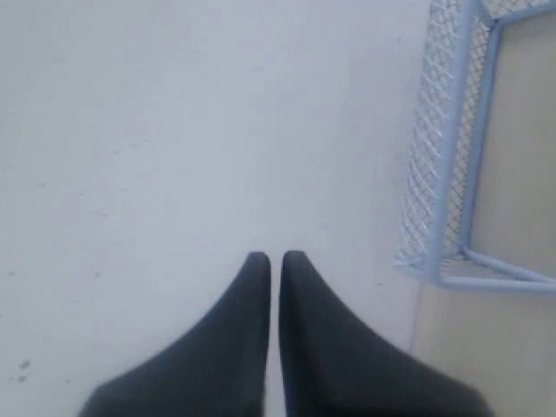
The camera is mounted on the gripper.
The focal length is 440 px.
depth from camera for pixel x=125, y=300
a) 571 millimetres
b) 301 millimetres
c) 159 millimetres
b
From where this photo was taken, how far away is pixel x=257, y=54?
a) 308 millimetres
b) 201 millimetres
a
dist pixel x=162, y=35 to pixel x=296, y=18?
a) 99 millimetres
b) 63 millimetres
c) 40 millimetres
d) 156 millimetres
a
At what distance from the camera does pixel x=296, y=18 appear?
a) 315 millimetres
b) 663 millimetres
a
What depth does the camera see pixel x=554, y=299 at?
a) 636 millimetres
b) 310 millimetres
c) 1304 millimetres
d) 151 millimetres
b
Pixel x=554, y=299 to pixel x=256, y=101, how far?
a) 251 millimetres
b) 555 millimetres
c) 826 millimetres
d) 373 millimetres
a
